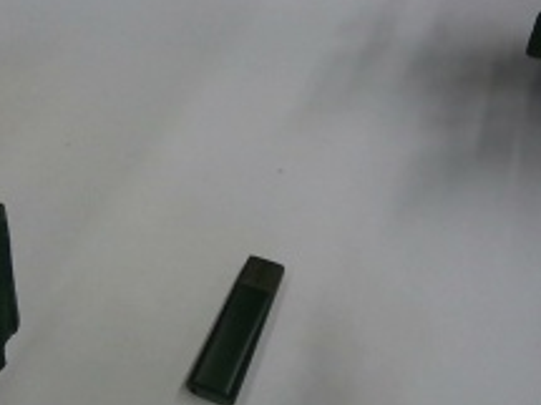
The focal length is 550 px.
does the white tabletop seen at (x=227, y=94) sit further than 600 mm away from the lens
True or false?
False.
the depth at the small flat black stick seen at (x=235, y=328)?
The small flat black stick seen at (x=235, y=328) sits 203 mm from the camera.
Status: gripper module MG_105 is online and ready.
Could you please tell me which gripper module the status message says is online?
The status message says that gripper module MG_105 is online.
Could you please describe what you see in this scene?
A small, dark object, possibly a USB stick, lies on a plain white or pale grey surface near the bottom of the view. Dark shapes poke in at the left edge and the top right corner, and a soft shadow falls across the upper right.
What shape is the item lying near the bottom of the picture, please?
It is a long, narrow rectangle.
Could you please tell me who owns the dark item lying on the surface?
I'm sorry, but I can't tell who owns it from the photo.
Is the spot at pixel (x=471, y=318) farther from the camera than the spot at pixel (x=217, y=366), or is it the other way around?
Of the pair the spot at pixel (x=471, y=318) and the spot at pixel (x=217, y=366), the one farther out is the spot at pixel (x=471, y=318).
